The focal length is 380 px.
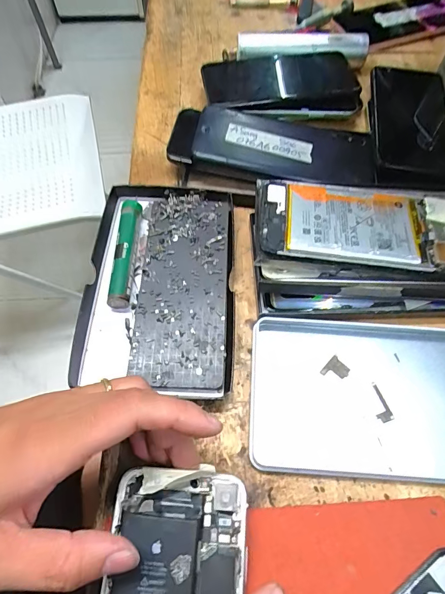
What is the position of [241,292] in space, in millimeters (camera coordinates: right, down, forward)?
(15, -4, 300)

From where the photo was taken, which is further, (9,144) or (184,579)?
(9,144)

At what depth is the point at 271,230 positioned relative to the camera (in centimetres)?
26.7

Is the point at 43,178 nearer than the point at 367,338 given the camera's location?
No

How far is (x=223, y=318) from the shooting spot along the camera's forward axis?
0.895 ft

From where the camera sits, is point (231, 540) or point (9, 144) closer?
point (231, 540)

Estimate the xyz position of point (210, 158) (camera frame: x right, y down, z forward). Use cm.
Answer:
(-1.1, -11.9, 32.7)

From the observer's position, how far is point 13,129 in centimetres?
80.5

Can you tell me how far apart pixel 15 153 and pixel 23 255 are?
0.384 metres

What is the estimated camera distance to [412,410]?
0.842 feet

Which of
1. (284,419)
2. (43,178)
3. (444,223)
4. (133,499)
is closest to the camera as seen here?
(133,499)

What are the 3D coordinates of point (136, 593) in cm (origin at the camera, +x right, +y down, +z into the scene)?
(-4.5, 15.5, 19.8)

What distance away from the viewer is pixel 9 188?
0.724m

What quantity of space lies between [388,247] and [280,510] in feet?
0.599

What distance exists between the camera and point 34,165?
771 mm

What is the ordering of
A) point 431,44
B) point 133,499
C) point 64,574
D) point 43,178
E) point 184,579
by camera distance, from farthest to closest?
point 43,178 > point 431,44 > point 133,499 > point 184,579 > point 64,574

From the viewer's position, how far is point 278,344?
10.94 inches

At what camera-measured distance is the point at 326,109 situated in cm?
36.0

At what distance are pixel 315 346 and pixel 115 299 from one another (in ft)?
0.493

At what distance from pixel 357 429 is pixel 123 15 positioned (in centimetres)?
173.5

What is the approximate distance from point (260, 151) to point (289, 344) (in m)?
0.171

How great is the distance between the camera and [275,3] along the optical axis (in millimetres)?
453

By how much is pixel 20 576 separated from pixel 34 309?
1.018 meters
